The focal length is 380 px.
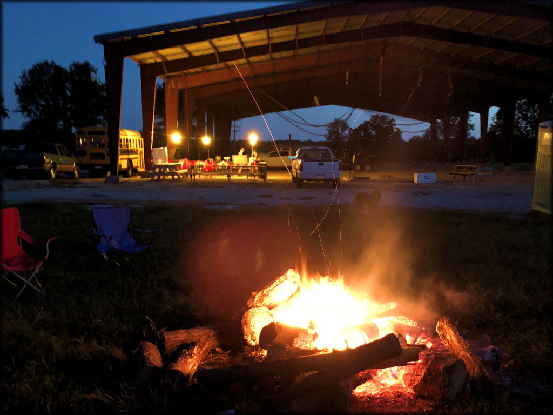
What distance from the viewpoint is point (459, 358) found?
275 cm

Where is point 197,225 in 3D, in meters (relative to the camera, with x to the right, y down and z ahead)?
(-1.49, 0.34, 7.11)

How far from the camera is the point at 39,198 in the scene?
10.7 meters

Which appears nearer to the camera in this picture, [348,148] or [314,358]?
[314,358]

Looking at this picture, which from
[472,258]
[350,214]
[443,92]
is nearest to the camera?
[472,258]

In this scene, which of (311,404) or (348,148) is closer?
(311,404)

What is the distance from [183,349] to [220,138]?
32.4 metres

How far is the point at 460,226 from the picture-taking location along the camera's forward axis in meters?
7.02

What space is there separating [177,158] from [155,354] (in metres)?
26.5

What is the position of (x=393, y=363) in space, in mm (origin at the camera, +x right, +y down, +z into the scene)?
(836, 1113, 2670)

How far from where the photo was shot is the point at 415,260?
5.27m

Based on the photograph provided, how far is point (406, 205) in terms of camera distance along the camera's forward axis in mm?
9781

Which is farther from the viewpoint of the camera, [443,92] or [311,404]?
[443,92]

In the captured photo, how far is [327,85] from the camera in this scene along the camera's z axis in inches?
971

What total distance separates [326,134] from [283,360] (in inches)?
337

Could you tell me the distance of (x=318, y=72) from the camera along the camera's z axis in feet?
74.9

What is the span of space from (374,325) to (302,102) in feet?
94.4

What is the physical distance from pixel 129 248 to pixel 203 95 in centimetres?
2073

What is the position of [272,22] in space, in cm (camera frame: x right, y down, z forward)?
(-16, -711, 1441)

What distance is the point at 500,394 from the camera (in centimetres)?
250

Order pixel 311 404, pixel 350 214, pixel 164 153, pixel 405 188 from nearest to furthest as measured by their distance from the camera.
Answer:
pixel 311 404 → pixel 350 214 → pixel 405 188 → pixel 164 153

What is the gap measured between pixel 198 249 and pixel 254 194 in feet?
20.6

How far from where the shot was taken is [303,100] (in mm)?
29562
